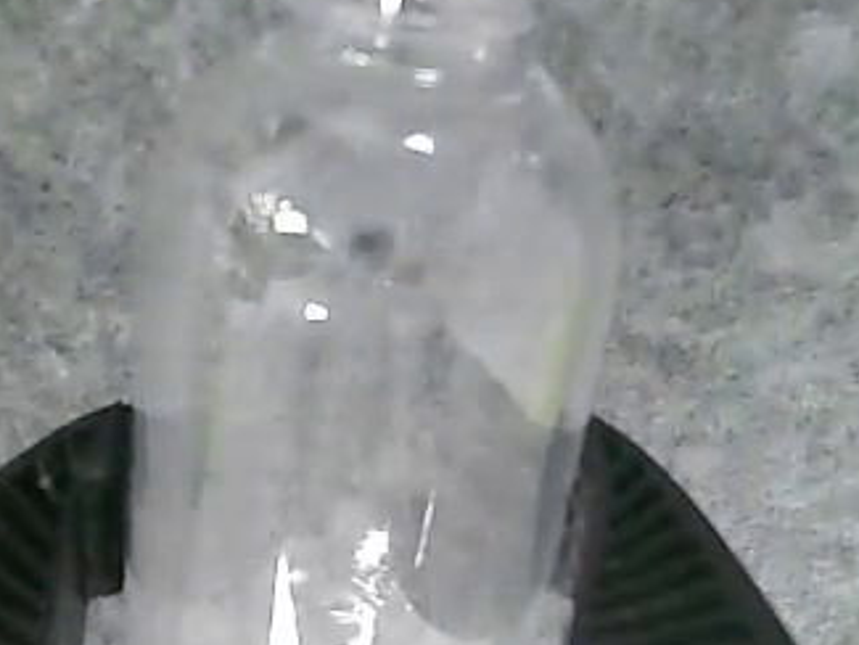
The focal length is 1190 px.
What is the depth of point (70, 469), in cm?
11.9
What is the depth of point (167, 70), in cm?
13.7
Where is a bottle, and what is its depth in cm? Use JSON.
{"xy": [381, 244], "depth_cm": 13.2}
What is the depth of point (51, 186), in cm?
14.1
